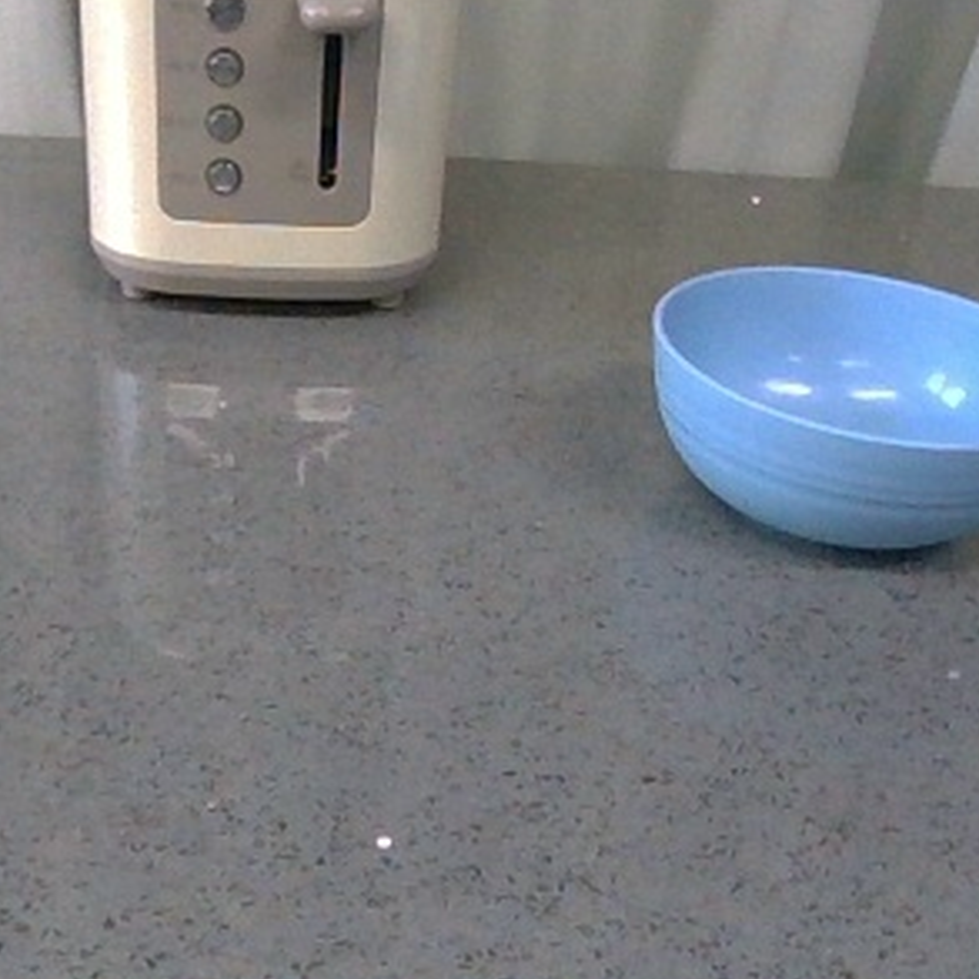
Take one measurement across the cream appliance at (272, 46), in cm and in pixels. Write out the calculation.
Real size ≈ 14.2 cm
Opposite edges: (85, 46), (452, 46)
Size in the image = 452 − 85 = 367 px
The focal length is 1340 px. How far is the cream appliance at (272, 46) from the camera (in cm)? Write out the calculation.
Distance = focal length × real size ÷ size in the image = 1340 × 14.2 ÷ 367 = 51.8 cm
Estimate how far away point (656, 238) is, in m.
0.694
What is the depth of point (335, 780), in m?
0.327
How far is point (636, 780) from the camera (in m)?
0.330
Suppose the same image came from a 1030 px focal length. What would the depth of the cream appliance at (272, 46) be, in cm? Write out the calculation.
Distance = focal length × real size ÷ size in the image = 1030 × 14.2 ÷ 367 = 39.9 cm
